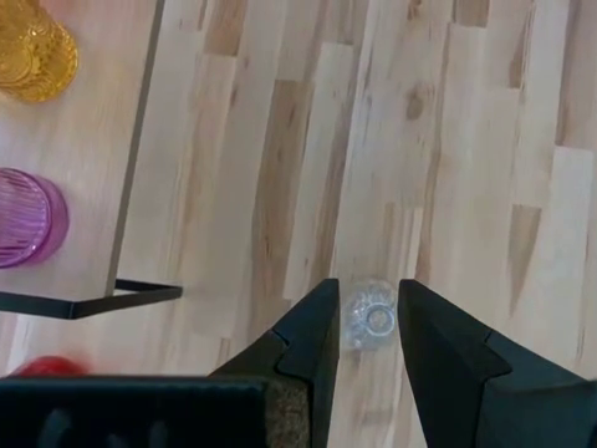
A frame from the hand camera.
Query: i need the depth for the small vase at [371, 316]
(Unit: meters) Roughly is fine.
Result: 0.35 meters
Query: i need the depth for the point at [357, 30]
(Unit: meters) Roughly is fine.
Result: 0.44 meters
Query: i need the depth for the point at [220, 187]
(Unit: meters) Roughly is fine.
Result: 0.43 meters
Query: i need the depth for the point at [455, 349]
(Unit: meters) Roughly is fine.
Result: 0.07 meters
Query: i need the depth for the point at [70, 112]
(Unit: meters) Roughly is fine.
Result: 0.30 meters
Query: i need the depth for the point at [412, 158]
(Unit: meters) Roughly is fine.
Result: 0.42 meters
